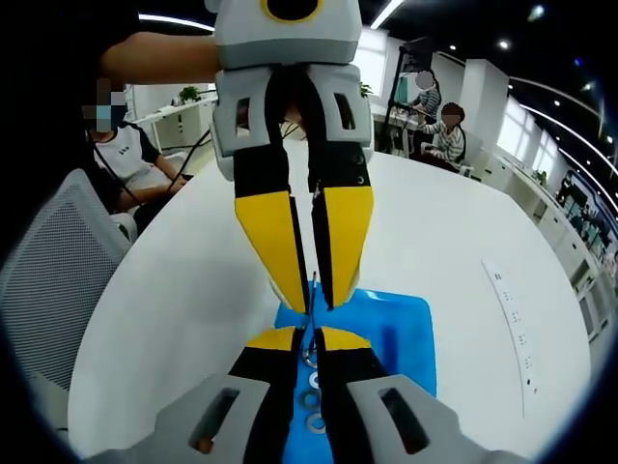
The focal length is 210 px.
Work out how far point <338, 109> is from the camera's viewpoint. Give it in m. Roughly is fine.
0.09
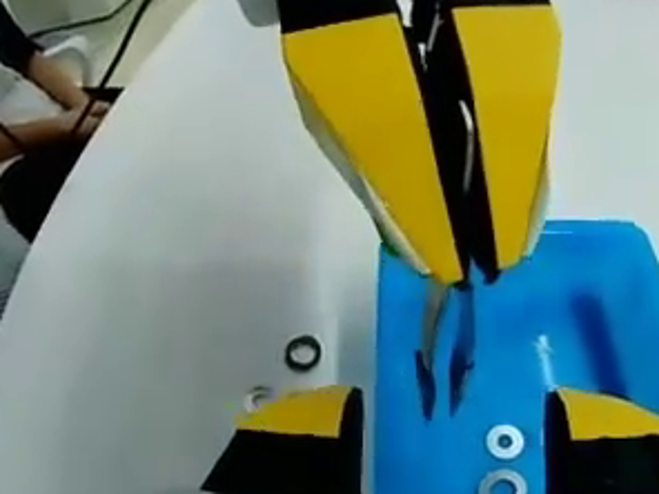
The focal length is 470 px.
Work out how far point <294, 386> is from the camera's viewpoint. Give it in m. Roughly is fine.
0.22
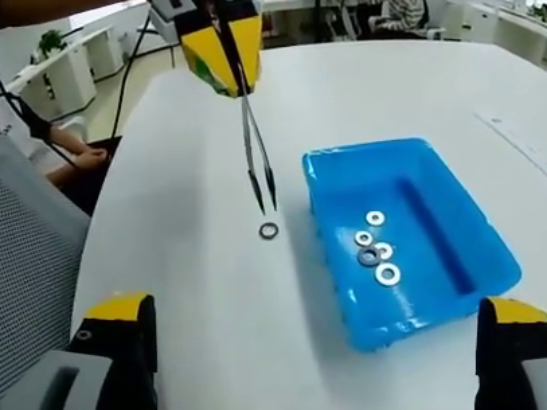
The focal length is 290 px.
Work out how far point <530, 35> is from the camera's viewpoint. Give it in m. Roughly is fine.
1.65
